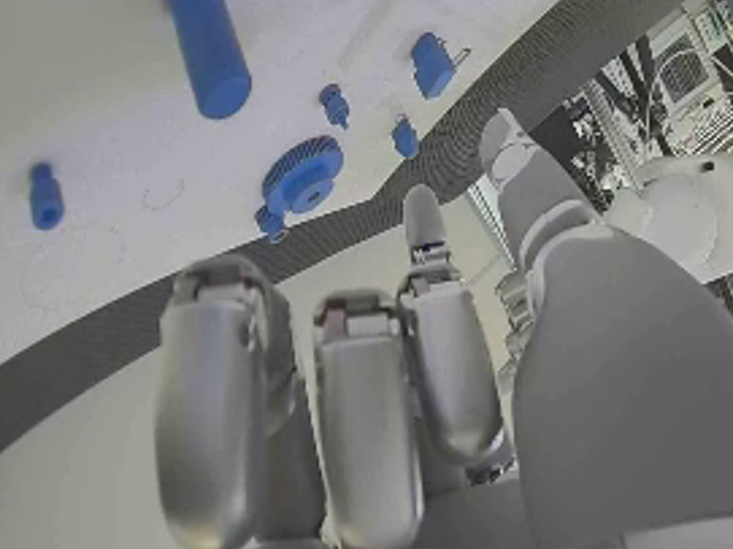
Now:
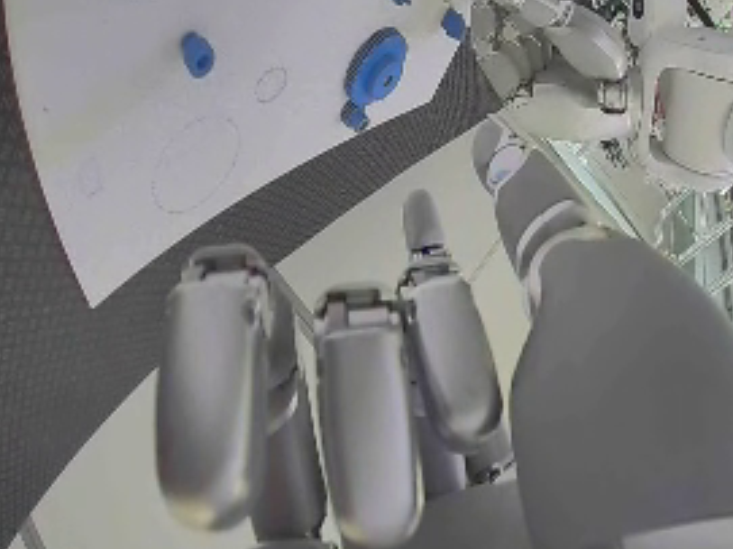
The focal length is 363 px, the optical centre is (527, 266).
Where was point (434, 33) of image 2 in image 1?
[378, 147]
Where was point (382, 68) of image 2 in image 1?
[309, 183]
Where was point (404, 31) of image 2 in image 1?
[341, 142]
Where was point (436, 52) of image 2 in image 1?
[378, 167]
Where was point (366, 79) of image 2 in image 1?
[288, 190]
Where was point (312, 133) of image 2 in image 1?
[217, 233]
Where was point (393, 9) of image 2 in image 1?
[329, 119]
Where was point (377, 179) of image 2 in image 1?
[299, 267]
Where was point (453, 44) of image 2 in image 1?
[398, 159]
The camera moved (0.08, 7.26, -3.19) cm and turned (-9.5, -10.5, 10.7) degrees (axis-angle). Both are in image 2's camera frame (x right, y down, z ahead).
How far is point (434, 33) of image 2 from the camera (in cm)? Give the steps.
Match in image 1: (378, 147)
Lens distortion: too large to triangulate
Estimated depth ≈ 32.7 cm
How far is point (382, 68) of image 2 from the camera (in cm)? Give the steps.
Match in image 1: (309, 183)
Lens distortion: too large to triangulate
Estimated depth ≈ 26.3 cm
